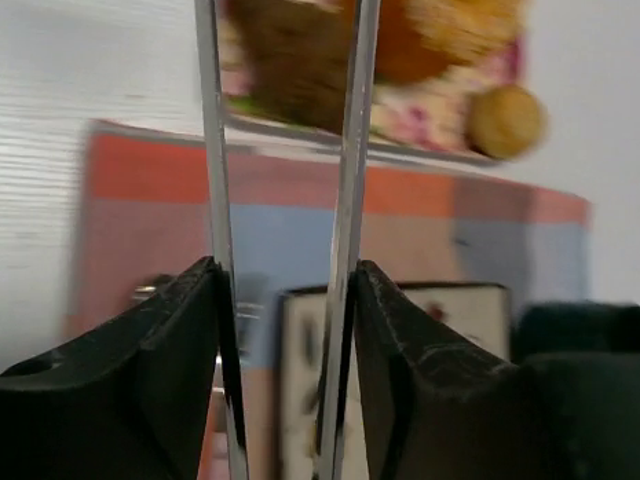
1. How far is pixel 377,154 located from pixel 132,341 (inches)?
Just about 13.2in.
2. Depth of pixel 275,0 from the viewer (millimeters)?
Maybe 325mm.
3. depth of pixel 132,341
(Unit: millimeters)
88mm.
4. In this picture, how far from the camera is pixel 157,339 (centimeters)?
Around 8.9cm.
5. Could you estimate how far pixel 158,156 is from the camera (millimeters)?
The camera is 305mm from pixel 158,156.
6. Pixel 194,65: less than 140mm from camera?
No.
